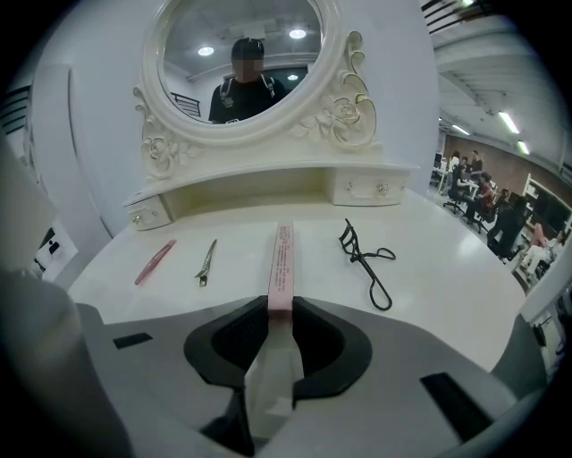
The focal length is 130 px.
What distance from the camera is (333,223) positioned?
0.21 metres

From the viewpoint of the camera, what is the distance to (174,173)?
320mm

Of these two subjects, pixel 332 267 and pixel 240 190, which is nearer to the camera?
pixel 332 267

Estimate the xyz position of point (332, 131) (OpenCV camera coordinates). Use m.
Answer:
(0.114, -0.234, 0.267)

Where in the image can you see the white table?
[448,267]

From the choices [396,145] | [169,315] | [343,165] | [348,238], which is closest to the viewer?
[169,315]

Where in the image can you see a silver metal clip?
(206, 263)

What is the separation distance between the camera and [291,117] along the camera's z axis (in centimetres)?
24.9

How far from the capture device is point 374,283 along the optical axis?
11.3 centimetres

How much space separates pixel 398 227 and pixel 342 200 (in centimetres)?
11.2

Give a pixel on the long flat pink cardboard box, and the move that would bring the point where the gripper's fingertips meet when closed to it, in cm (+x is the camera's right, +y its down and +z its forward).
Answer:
(283,254), offset (0.7, -2.9, 3.0)

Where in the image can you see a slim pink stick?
(155, 261)

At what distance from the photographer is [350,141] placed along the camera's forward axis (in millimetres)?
273

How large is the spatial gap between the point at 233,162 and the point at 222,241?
8.81 inches

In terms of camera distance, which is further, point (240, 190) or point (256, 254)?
point (240, 190)

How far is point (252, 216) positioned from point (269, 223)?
4.6cm

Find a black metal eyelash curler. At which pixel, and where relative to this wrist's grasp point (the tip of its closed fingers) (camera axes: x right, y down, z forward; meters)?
(367, 263), offset (0.102, -0.017, 0.030)

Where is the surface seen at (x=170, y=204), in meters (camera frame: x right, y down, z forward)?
(-0.283, -0.068, 0.276)

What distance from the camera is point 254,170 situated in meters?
0.22

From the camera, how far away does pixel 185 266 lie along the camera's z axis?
163 millimetres

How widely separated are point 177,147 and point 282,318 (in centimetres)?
46.0

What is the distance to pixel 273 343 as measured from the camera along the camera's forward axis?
96 mm
